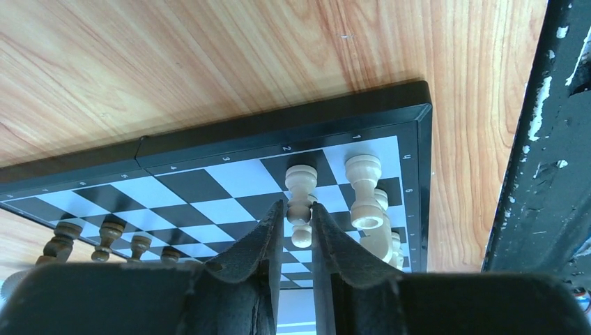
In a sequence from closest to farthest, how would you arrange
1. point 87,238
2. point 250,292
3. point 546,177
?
1. point 250,292
2. point 546,177
3. point 87,238

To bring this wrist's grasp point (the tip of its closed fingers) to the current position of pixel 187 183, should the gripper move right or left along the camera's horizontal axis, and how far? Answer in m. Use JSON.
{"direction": "left", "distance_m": 0.062}

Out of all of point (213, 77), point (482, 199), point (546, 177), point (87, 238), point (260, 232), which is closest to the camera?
point (260, 232)

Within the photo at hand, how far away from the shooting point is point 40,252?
1.144 feet

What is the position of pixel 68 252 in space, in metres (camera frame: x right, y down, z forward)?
(-0.173, 0.061, 0.221)

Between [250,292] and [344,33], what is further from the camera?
[344,33]

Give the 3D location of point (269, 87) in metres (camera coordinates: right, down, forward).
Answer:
(-0.014, -0.036, 0.129)

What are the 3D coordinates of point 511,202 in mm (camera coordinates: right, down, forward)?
(144, 22, 204)

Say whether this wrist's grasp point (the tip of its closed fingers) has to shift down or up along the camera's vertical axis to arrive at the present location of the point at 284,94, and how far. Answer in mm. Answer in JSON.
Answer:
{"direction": "up", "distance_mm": 51}

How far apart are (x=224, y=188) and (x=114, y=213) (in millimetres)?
95

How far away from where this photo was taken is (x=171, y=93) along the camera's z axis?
0.135 metres

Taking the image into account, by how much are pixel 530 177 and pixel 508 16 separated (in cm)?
11.8

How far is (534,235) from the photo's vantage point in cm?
24.7

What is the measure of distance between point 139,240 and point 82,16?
182 millimetres

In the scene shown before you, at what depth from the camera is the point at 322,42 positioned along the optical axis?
4.36 inches

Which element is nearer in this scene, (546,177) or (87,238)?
(546,177)

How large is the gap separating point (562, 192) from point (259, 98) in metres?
0.199

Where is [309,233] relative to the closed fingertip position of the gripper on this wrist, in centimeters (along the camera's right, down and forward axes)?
(0.6, 1.4, 0.4)

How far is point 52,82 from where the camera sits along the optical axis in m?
0.132

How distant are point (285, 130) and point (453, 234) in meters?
0.196

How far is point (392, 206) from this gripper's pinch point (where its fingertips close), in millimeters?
63

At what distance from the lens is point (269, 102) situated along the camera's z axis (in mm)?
137

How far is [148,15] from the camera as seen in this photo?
105 millimetres

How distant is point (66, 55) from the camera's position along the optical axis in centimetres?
12.0

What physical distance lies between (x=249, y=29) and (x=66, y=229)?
0.218 metres

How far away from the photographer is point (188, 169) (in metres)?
0.156
